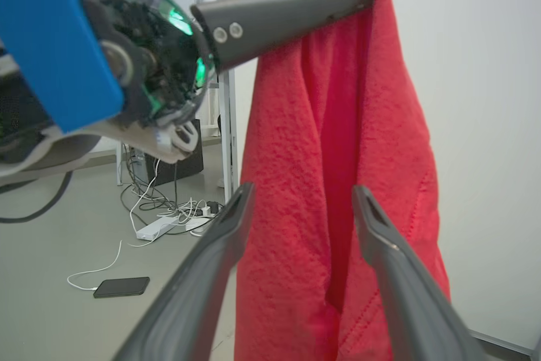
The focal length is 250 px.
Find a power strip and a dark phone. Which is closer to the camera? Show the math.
Power strip: pixel (162, 228), depth ≈ 120.2 cm
Dark phone: pixel (121, 287), depth ≈ 85.0 cm
Depths: 85.0 < 120.2
Closer to the camera: dark phone
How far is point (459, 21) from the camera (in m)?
0.497
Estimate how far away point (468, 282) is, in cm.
61.9
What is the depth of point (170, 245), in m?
1.109
